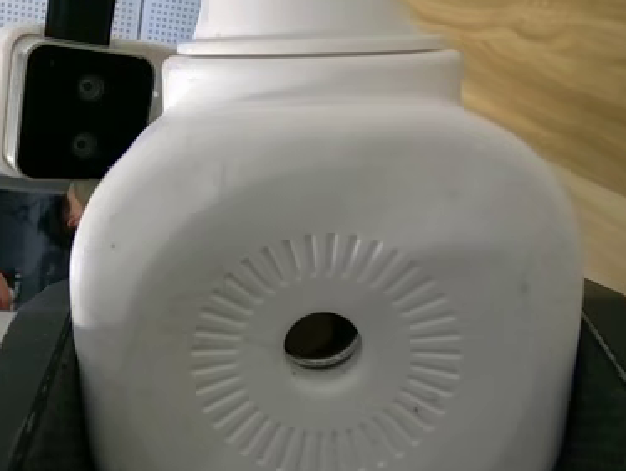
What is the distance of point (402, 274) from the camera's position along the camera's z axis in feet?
0.234

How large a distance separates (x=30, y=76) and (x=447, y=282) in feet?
0.465

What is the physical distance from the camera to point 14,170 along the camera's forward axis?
0.569 feet

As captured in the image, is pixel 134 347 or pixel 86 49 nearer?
pixel 134 347

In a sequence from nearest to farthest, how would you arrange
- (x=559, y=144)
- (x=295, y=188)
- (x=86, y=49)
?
(x=295, y=188) → (x=86, y=49) → (x=559, y=144)

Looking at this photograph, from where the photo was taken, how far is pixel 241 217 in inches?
2.65

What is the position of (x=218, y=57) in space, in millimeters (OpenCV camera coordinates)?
(-11, -20, 72)

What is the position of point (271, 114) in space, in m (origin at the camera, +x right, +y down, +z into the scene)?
(-0.004, -0.013, 0.068)

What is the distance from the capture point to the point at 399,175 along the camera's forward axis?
68 mm

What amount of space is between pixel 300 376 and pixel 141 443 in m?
0.020

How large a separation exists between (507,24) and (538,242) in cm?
40.1

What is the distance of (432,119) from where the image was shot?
0.069m

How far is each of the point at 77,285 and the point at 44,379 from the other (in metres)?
0.010

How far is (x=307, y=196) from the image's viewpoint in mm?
68

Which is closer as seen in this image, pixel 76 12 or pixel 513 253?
pixel 513 253

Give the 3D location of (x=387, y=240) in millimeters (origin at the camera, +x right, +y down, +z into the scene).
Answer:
(8, 1, 70)

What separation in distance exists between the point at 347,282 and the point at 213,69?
0.027 metres

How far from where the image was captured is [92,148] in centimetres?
18.4

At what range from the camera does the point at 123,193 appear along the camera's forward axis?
6.8 cm

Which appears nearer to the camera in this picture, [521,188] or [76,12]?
[521,188]

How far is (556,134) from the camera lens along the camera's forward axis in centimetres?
37.9

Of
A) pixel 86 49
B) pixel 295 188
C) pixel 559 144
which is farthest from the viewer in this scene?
pixel 559 144

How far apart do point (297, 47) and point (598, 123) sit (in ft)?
1.039
